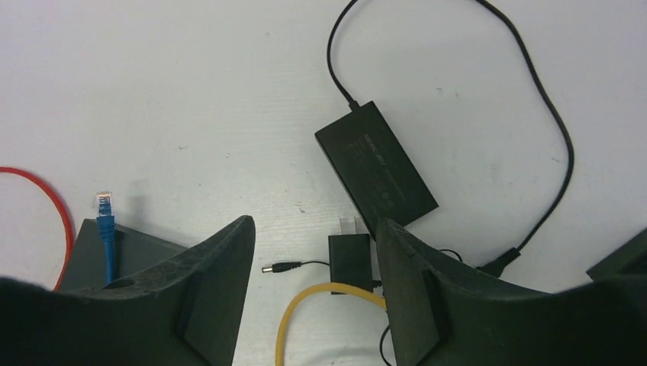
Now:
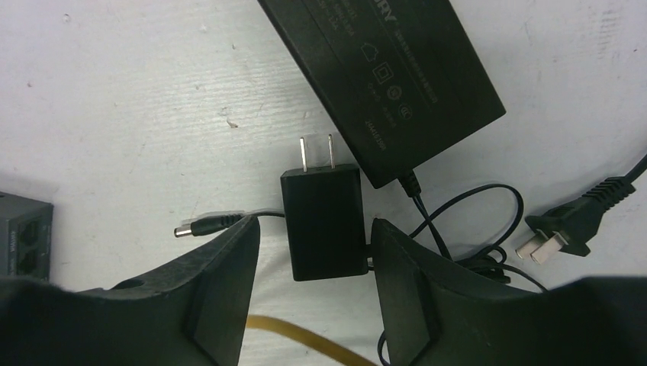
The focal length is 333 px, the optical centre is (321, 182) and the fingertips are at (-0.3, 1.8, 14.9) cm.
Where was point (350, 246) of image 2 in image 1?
[365, 278]
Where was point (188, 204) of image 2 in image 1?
[271, 254]
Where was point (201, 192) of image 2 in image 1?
[279, 247]
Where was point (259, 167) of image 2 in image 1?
[313, 235]
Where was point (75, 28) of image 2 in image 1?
[230, 160]
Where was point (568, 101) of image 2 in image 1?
[481, 205]
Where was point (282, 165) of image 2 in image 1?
[327, 234]
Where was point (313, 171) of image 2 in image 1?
[345, 234]
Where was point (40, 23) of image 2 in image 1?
[214, 157]
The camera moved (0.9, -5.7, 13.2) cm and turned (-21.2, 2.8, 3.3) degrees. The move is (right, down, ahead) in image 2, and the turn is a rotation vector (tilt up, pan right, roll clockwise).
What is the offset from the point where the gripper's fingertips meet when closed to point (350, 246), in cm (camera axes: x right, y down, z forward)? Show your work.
Match in image 1: (365, 278)
Lens distortion: small
Corrected for the turn = (365, 278) rotated by (21.2, -2.8, -3.3) degrees = (349, 150)
Parallax in y = 150 - 246 = -96 px
Pixels from centre = 150 - 182 = -32 px
Depth = (focal length * move down - pixels from centre * move ahead) / parallax = (333 * (-5.7) - (-32) * 13.2) / (-96) = (-1898.1 - (-422.4)) / (-96) = -1475.7 / (-96) = 15.4 cm
Right of the camera = (x - centre x) * depth / focal length = (350 - 321) * 15.4 / 333 = 1.3 cm
Down from the camera = (y - centre y) * depth / focal length = (246 - 182) * 15.4 / 333 = 3.0 cm
Offset = (right, down, depth) - fingertips = (1.3, 3.0, 15.4) - (-0.3, 1.8, 14.9) = (1.6, 1.2, 0.5) cm
Would the fingertips close on that exact spot? maybe
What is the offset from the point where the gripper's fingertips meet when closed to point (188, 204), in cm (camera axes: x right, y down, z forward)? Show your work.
Match in image 1: (271, 254)
Lens distortion: small
Corrected for the turn = (271, 254) rotated by (21.2, -2.8, -3.3) degrees = (255, 133)
Parallax in y = 133 - 204 = -71 px
Pixels from centre = 133 - 182 = -49 px
Depth = (focal length * move down - pixels from centre * move ahead) / parallax = (333 * (-5.7) - (-49) * 13.2) / (-71) = (-1898.1 - (-646.8)) / (-71) = -1251.3 / (-71) = 17.6 cm
Right of the camera = (x - centre x) * depth / focal length = (188 - 321) * 17.6 / 333 = -7.0 cm
Down from the camera = (y - centre y) * depth / focal length = (204 - 182) * 17.6 / 333 = 1.2 cm
Offset = (right, down, depth) - fingertips = (-7.0, 1.2, 17.6) - (-0.3, 1.8, 14.9) = (-6.7, -0.6, 2.7) cm
Would the fingertips close on that exact spot? no
